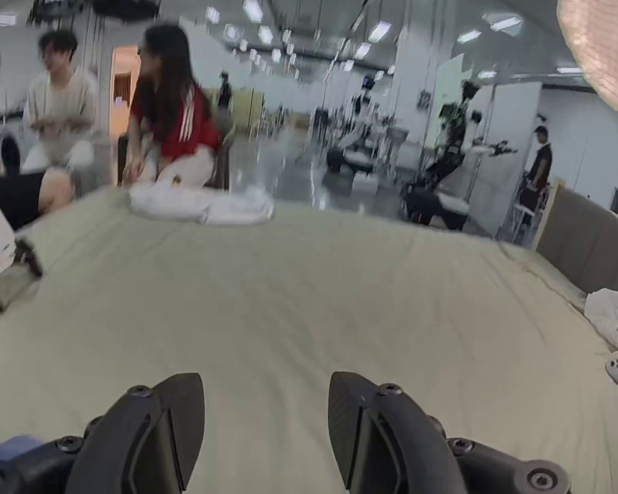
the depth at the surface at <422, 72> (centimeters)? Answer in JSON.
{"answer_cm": 484.6}
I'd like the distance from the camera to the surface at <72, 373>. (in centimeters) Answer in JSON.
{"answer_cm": 25.3}
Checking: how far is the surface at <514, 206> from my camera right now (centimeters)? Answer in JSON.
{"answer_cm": 247.6}
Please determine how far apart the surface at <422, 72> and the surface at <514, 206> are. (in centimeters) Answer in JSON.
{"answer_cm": 392.5}
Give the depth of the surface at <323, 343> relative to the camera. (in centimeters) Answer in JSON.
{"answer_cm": 42.7}
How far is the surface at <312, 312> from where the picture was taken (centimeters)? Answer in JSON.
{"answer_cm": 49.0}
